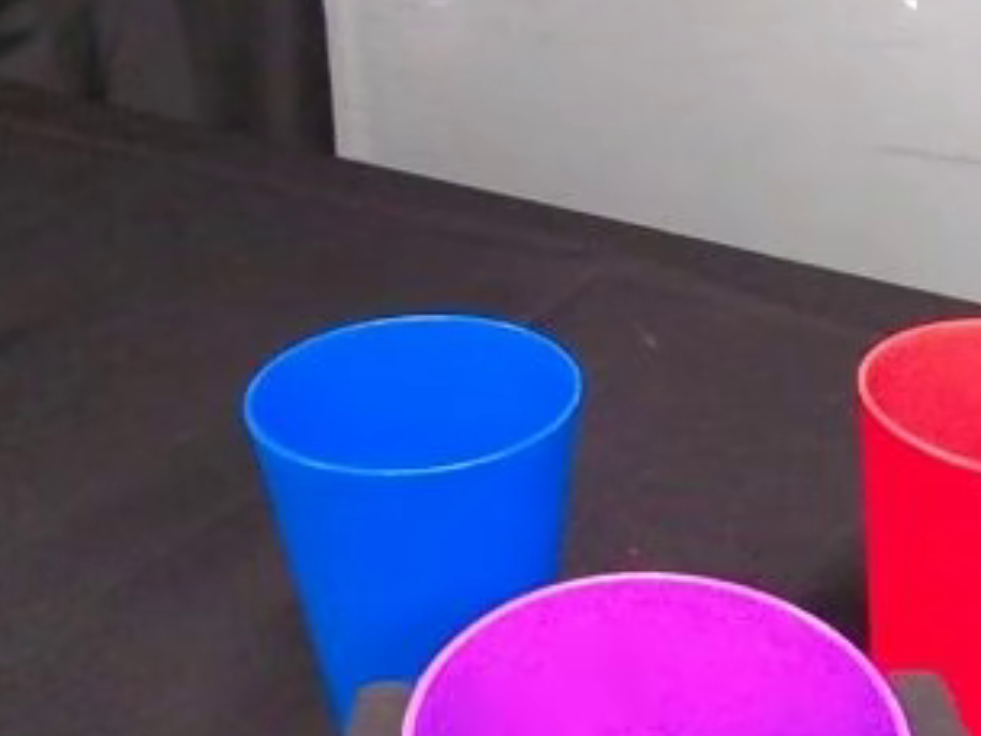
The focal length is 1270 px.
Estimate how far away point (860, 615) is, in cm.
30.7
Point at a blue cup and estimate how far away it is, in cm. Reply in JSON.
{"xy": [416, 435], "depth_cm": 27.8}
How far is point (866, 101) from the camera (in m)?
0.765
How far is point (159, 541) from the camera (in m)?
0.336
